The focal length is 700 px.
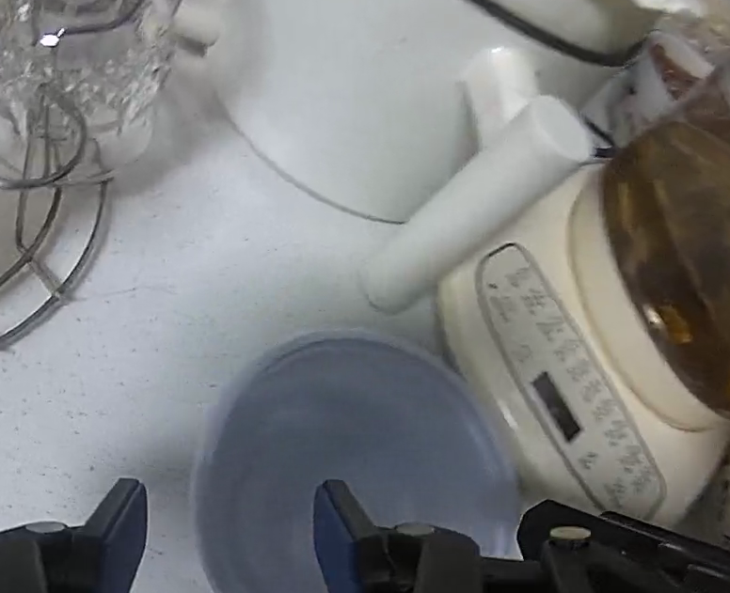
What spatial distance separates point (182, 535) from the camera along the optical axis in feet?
0.727

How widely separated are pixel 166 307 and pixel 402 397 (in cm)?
9.3

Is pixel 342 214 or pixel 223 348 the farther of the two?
pixel 342 214

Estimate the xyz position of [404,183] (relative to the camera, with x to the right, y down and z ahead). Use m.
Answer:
(0.018, -0.048, 0.297)

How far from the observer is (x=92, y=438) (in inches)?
8.69

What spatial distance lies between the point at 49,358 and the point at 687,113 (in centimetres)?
28.1

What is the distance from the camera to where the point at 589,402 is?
298 millimetres

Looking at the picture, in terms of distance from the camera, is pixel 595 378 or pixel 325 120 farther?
pixel 595 378

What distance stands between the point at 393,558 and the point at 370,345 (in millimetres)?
135

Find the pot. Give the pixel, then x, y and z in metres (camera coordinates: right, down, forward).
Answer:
(385, 26), at (0.010, -0.094, 0.235)

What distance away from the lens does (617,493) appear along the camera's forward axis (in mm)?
284

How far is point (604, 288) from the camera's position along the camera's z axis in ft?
1.027

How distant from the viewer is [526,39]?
22.5cm

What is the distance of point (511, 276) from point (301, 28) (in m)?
0.136

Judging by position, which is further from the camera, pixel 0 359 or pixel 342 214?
pixel 342 214

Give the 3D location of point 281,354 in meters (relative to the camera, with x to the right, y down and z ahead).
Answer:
(-0.026, 0.018, 0.221)

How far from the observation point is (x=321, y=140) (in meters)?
0.289

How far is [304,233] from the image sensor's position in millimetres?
306
